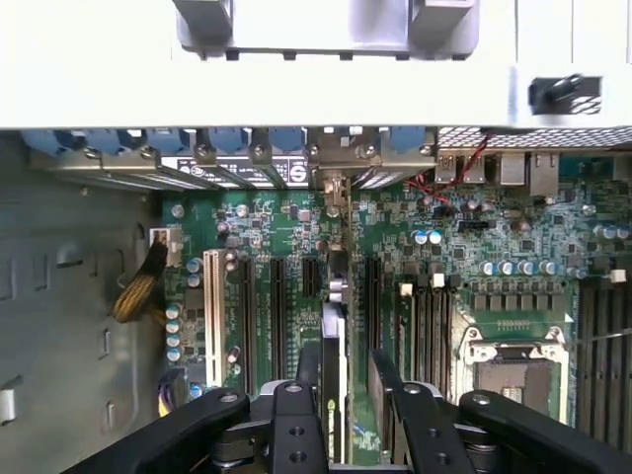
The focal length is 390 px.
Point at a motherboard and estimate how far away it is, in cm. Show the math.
Position in the image: (466, 280)
Endpoints: (166, 337), (581, 300)
Size in the image = sqrt((581 - 166)^2 + (337 - 300)^2) = 417 px
Real size ≈ 27.6 cm
Distance from the camera = focal length * real size / size in the image = 390 * 27.6 / 417 = 25.8 cm
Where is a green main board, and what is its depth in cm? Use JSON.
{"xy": [286, 224], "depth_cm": 25.3}
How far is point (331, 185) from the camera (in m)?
0.202
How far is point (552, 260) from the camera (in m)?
0.256
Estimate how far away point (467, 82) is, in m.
0.101
